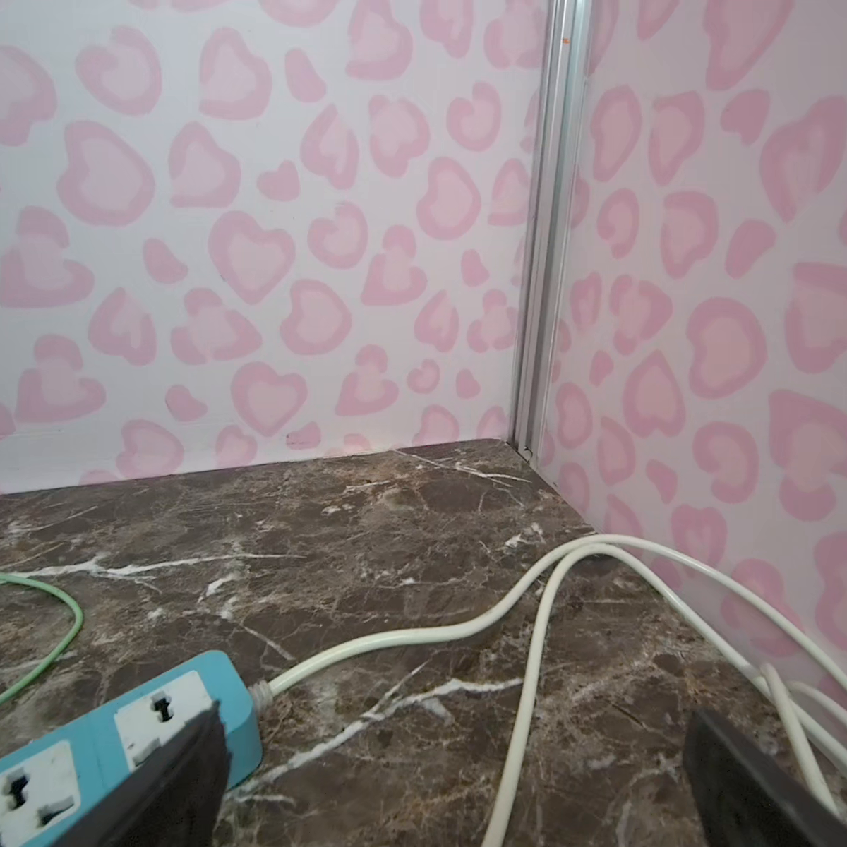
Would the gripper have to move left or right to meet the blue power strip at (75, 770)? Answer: Left
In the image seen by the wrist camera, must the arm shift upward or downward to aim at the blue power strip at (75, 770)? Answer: Down
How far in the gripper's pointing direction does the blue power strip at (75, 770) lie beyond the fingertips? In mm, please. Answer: 46 millimetres
